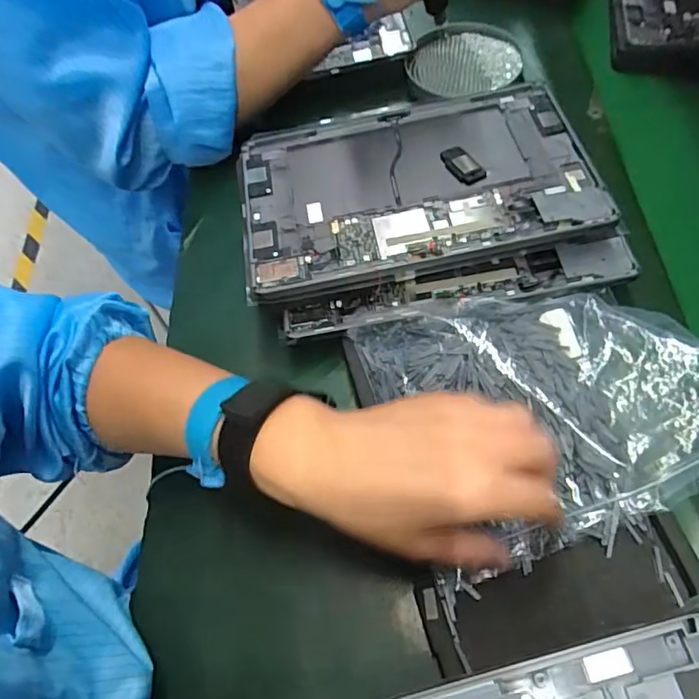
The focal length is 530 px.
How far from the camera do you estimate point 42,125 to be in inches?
18.51

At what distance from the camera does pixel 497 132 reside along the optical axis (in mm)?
436

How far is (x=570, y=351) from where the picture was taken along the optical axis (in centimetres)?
35.6

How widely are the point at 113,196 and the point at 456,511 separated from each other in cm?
56.0

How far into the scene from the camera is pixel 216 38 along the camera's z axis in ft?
1.503

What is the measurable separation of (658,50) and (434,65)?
0.219 m

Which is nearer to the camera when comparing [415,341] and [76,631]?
[76,631]

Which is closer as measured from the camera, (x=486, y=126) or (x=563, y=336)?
(x=563, y=336)

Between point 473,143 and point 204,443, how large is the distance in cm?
31.2

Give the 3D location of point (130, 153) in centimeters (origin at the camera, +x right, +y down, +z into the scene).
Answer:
(-18.1, -16.1, 47.2)

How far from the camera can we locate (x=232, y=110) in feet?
1.550

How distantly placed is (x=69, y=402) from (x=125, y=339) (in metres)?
0.047

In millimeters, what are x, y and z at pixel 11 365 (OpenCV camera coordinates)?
(-171, 9, 285)

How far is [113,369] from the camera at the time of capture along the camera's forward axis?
1.005 feet

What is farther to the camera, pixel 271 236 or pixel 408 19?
pixel 408 19

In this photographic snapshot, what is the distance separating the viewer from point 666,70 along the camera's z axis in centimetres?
53.0

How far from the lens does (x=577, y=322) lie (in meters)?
0.366

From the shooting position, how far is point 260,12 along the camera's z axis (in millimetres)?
475

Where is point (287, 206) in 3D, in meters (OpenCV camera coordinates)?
(-0.046, -0.107, 0.418)

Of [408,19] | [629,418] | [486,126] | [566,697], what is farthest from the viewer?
[408,19]

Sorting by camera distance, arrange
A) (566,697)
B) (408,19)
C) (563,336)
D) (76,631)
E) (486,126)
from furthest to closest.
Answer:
(408,19), (486,126), (563,336), (76,631), (566,697)

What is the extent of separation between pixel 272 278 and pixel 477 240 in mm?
144

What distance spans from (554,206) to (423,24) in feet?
0.978
